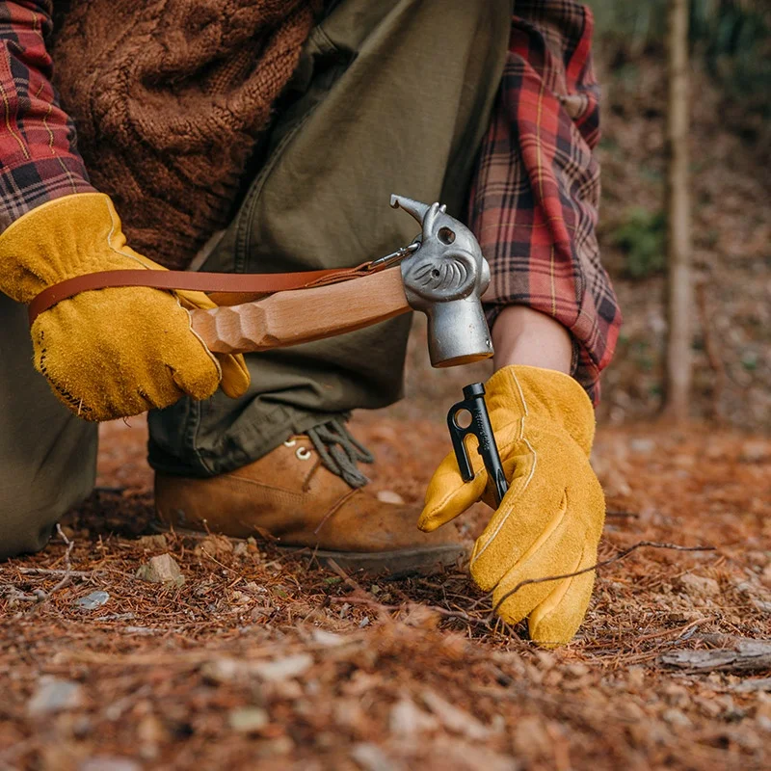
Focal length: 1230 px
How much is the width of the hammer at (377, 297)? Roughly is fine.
13 cm.

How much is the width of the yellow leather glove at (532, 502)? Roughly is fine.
13 cm.

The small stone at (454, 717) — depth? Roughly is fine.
68 cm.

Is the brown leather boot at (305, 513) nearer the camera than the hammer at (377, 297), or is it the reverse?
The hammer.

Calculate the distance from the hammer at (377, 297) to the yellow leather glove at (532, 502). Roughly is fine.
19 cm.

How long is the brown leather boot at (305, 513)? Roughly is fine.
28 cm.

